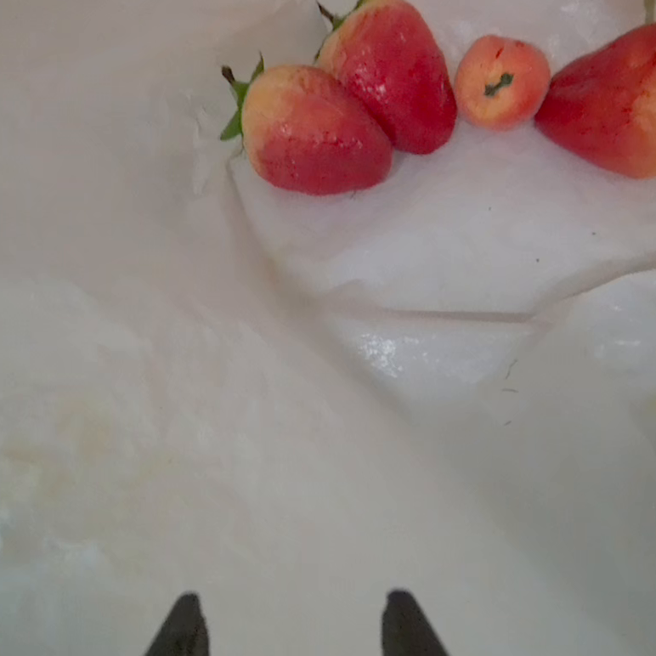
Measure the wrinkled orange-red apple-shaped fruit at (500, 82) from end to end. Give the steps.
Real size ≈ 3.9 cm
Edge pixels: (456, 72), (546, 94)
Size in pixels = sqrt((546 - 456)^2 + (94 - 72)^2) = 93 px
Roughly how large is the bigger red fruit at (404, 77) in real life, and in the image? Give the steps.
Real size ≈ 6.8 cm
Edge pixels: (346, 14), (453, 129)
Size in pixels = sqrt((453 - 346)^2 + (129 - 14)^2) = 157 px
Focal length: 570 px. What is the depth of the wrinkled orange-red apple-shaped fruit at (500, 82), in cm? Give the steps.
Depth = focal length * real size / size in pixels = 570 * 3.9 / 93 = 23.9 cm
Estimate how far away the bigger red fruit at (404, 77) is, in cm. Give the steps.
Depth = focal length * real size / size in pixels = 570 * 6.8 / 157 = 24.7 cm
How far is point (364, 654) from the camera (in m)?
0.20
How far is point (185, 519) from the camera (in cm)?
23.5
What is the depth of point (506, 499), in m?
0.21
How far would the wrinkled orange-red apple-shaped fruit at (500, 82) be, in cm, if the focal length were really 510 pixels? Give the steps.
Depth = focal length * real size / size in pixels = 510 * 3.9 / 93 = 21.4 cm
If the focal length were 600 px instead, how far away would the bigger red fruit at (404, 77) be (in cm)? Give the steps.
Depth = focal length * real size / size in pixels = 600 * 6.8 / 157 = 26.0 cm
